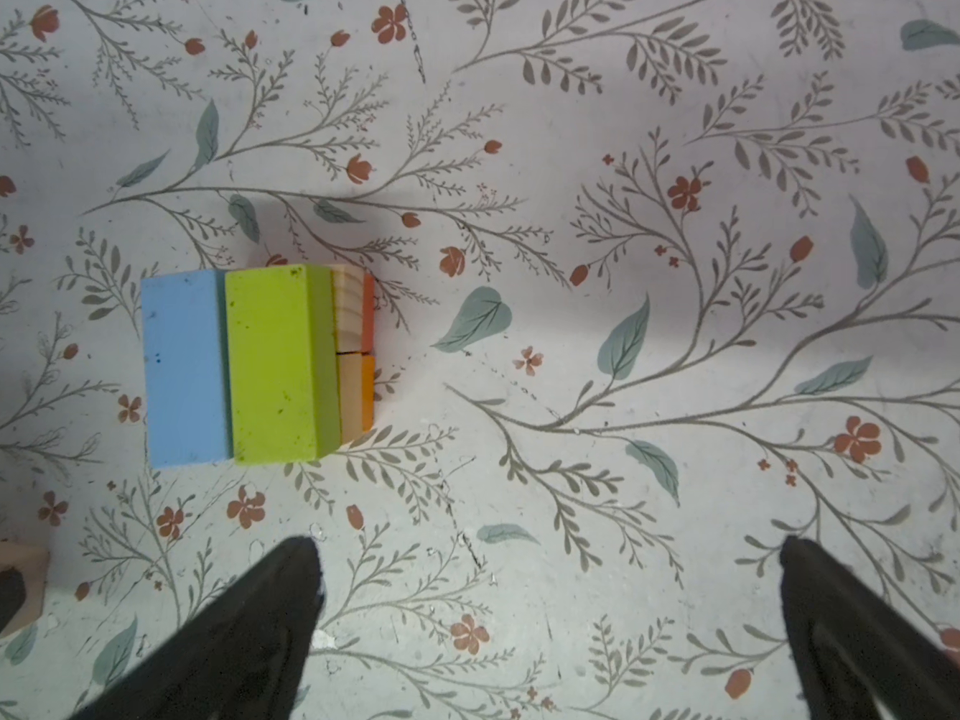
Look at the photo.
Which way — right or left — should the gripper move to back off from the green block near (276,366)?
right

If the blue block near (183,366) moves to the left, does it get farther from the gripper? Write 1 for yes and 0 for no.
1

